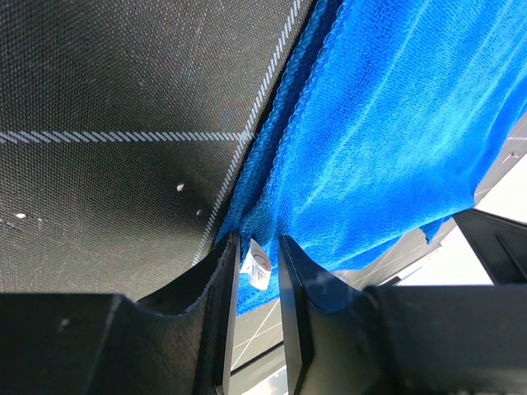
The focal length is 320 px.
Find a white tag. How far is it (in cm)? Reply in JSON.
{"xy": [257, 263], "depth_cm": 14.8}
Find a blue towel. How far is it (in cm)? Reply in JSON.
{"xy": [380, 140], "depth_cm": 16.5}
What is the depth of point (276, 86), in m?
0.10
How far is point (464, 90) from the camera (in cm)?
18.5
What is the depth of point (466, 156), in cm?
26.7
